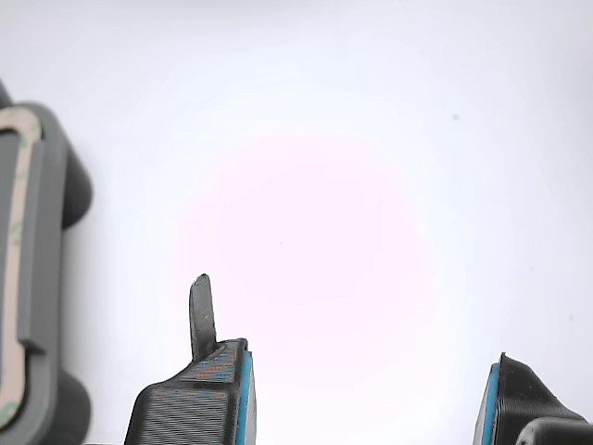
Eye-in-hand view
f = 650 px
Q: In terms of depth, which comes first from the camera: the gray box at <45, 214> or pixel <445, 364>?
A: It's the gray box at <45, 214>.
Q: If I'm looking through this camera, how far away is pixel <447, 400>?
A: The camera is 28.5 cm from pixel <447, 400>.
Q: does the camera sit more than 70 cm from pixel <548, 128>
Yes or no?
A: No
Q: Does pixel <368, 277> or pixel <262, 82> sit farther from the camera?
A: Pixel <262, 82> is farther.
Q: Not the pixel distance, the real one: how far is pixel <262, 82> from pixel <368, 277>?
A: ~13.0 cm
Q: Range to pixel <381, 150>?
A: Pixel <381, 150> sits about 34.2 cm away.
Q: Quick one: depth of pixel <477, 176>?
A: That's 33.5 cm.
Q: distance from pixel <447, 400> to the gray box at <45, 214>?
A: roughly 19.9 cm
